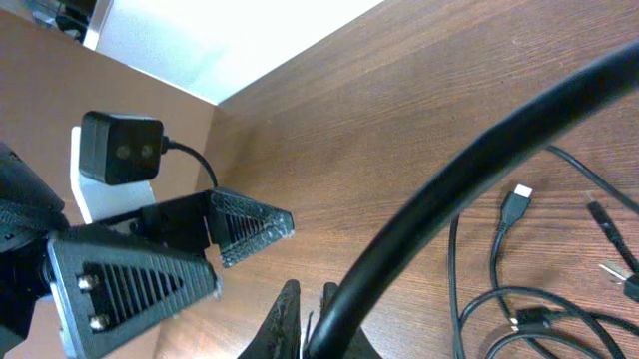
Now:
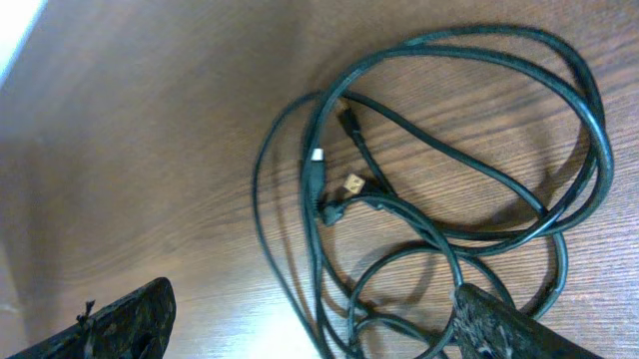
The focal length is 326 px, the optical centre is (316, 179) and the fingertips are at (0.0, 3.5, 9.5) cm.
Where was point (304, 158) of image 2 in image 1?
[512, 190]
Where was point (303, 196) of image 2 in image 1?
[500, 221]
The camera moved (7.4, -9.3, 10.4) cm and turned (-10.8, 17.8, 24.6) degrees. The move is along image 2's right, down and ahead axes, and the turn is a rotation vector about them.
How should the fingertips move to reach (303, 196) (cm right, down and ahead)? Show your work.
Same point in image 1: (500, 221)
Lens distortion: small
Without the rotation = (500, 221) rotated by (10.8, -17.8, -24.6) degrees = (375, 107)
Parallax in y = 107 - 196 = -89 px
Pixels from centre = 107 - 179 = -72 px
Depth = (focal length × move down - pixels from centre × move ahead) / parallax = (326 × (-9.3) - (-72) × 10.4) / (-89) = (-3031.8 - (-748.8)) / (-89) = -2283 / (-89) = 25.7 cm
Right of the camera = (x - centre x) × depth / focal length = (303 - 316) × 25.7 / 326 = -1.0 cm
Down from the camera = (y - centre y) × depth / focal length = (196 - 179) × 25.7 / 326 = 1.3 cm
From the fingertips = (right, down, depth) - fingertips = (-1.0, 1.3, 25.7) - (0.0, 3.5, 9.5) = (-1.0, -2.2, 16.2) cm
Would closing now pinch that exact spot? no
